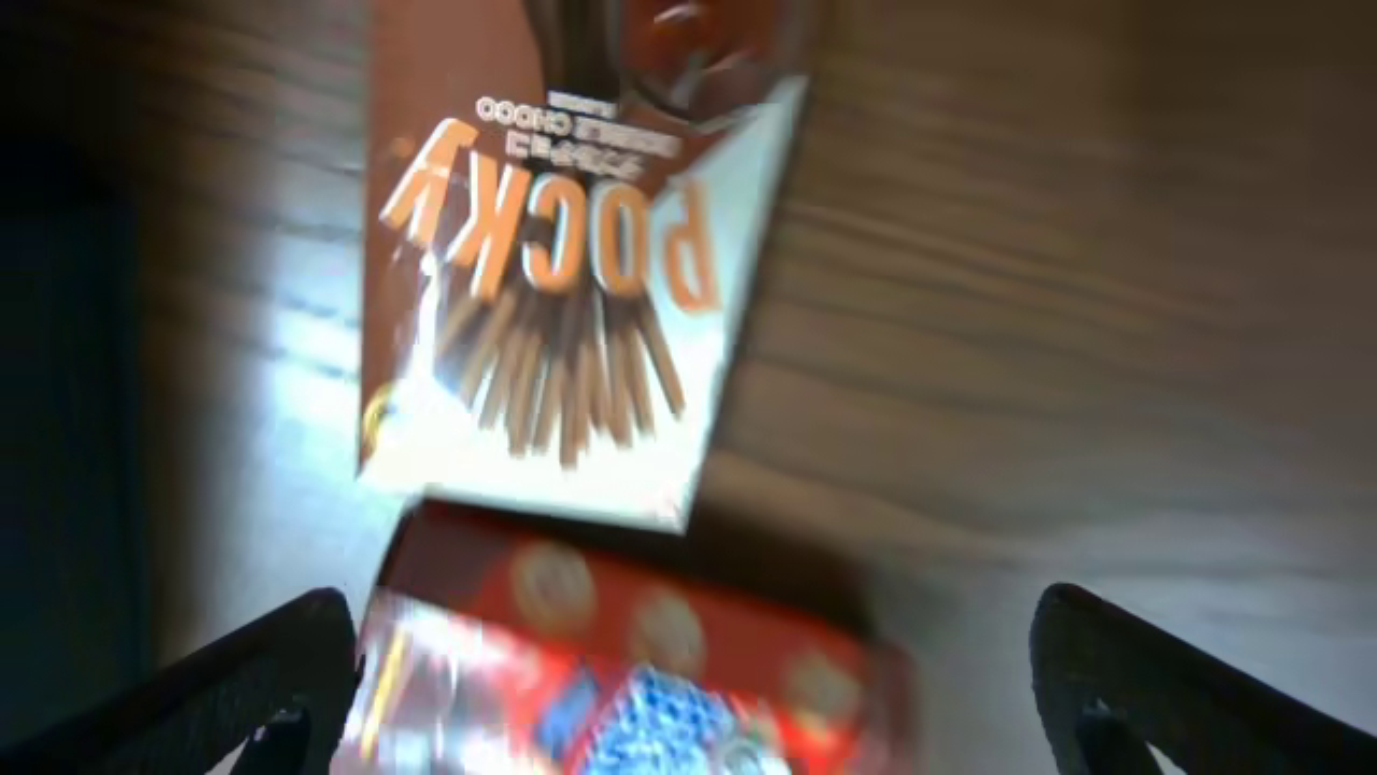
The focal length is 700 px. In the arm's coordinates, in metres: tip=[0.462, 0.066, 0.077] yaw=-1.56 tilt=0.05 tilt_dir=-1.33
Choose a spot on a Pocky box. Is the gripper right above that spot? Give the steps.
Pocky box: pixel (573, 280)
Going straight down, the gripper lands at: (670, 434)
Gap right in the image ≈ -0.018 m
Gap up in the image ≈ 0.034 m
Image right, in the arm's axes = (cos(yaw), sin(yaw)) = (cos(-1.56), sin(-1.56)) = (0.011, -1.000)
Image up, in the arm's axes = (-sin(yaw), cos(yaw)) = (1.000, 0.011)
Move = gap right × image right + gap up × image up = -0.018 × (0.011, -1.000) + 0.034 × (1.000, 0.011) = (0.034, 0.018) m
New position = tip + move = (0.462, 0.066) + (0.034, 0.018) = (0.496, 0.084) m
Distance to move = √(0.034² + 0.018²) = 0.038 m
Lined up (within 0.02 m)? 0.038 ≥ 0.02, so no
